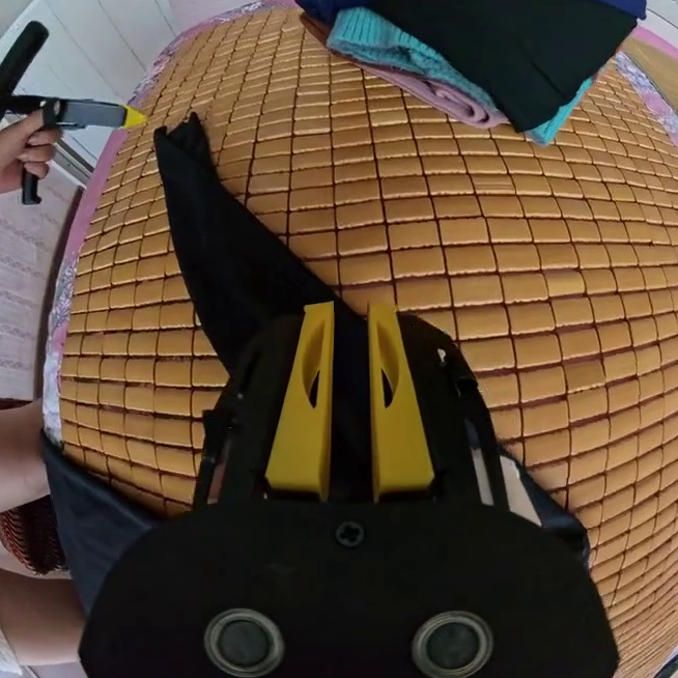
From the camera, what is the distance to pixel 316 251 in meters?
0.234

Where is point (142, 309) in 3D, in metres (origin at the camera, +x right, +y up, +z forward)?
(-0.197, 0.025, 0.253)

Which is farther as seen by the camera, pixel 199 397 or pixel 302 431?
pixel 199 397

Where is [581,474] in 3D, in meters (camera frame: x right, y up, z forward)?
(0.199, -0.119, 0.179)

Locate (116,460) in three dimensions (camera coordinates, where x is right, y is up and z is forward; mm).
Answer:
(-227, -131, 237)

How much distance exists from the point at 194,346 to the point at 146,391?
7.0 cm

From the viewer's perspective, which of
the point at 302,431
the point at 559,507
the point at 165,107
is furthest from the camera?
the point at 165,107

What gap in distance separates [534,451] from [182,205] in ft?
1.283

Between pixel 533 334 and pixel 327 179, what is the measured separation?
0.224 meters

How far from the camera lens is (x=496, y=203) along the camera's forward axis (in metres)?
0.218

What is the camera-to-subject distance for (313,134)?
0.259 metres

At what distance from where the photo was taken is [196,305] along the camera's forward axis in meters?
0.239

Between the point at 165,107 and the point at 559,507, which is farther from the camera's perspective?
the point at 165,107

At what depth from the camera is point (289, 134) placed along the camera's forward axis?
259 mm

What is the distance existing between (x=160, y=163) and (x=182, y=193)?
0.078 metres

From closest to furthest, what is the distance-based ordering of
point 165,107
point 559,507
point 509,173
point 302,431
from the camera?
point 302,431 → point 559,507 → point 509,173 → point 165,107

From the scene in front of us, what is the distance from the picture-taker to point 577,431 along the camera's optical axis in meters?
0.185

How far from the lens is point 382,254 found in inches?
8.88

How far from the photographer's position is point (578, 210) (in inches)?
8.15

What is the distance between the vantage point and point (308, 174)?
24.8 cm

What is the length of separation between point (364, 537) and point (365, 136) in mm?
311

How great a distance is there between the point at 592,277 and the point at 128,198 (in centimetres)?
51.9

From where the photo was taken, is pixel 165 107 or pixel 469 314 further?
pixel 165 107
